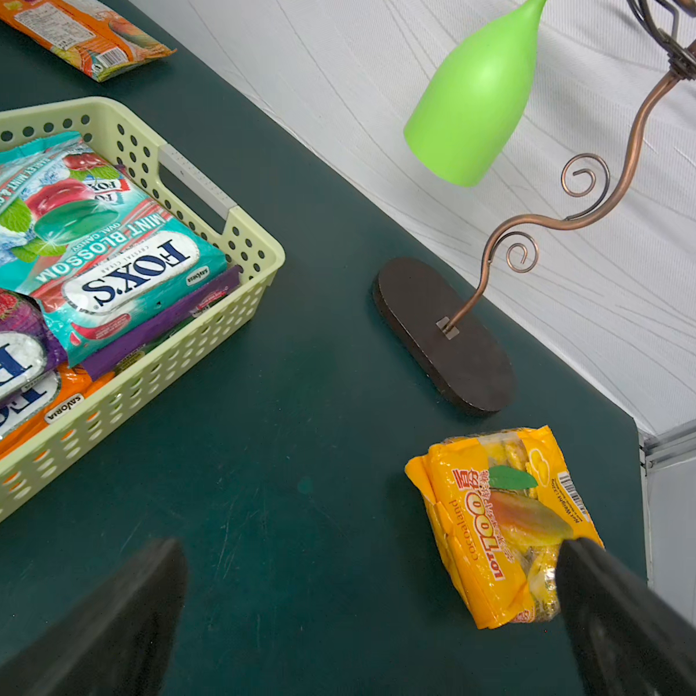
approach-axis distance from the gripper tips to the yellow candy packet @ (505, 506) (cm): 19.1
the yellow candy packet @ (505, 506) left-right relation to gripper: right
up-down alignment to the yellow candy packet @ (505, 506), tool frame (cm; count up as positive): -19.6
